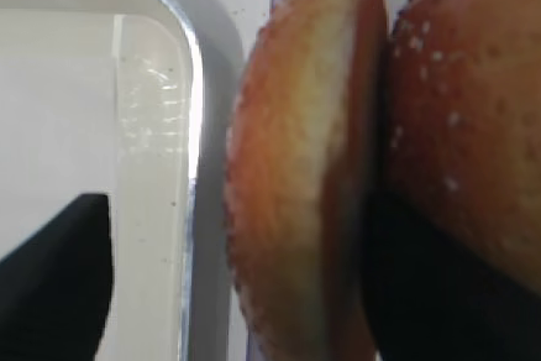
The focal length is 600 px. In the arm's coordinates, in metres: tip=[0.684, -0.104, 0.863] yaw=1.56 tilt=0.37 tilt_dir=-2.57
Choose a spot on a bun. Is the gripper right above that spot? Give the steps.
Bun: pixel (300, 136)
Going straight down, the gripper lands at: (237, 232)
Offset right in the image: about 0.016 m
Offset up in the image: about 0.023 m
Image right, in the arm's axes = (cos(yaw), sin(yaw)) = (cos(1.56), sin(1.56)) = (0.011, 1.000)
Image up, in the arm's axes = (-sin(yaw), cos(yaw)) = (-1.000, 0.011)
Move = offset right * image right + offset up * image up = 0.016 * (0.011, 1.000) + 0.023 * (-1.000, 0.011) = (-0.023, 0.016) m
Goal = tip + move = (0.684, -0.104) + (-0.023, 0.016) = (0.661, -0.088) m
Distance to move = sqrt((-0.023)^2 + 0.016^2) = 0.028 m
Lined up (within 0.02 m)? 0.028 >= 0.02, so no
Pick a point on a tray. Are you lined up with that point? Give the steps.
Tray: pixel (6, 93)
Going straight down, the gripper lands at: (237, 232)
Offset right in the image: about -0.095 m
Offset up in the image: about 0.024 m
Image right, in the arm's axes = (cos(yaw), sin(yaw)) = (cos(1.56), sin(1.56)) = (0.011, 1.000)
Image up, in the arm's axes = (-sin(yaw), cos(yaw)) = (-1.000, 0.011)
Move = offset right * image right + offset up * image up = -0.095 * (0.011, 1.000) + 0.024 * (-1.000, 0.011) = (-0.025, -0.095) m
Goal = tip + move = (0.684, -0.104) + (-0.025, -0.095) = (0.659, -0.199) m
Distance to move = sqrt((-0.025)^2 + (-0.095)^2) = 0.098 m
Lined up (within 0.02 m)? 0.098 >= 0.02, so no
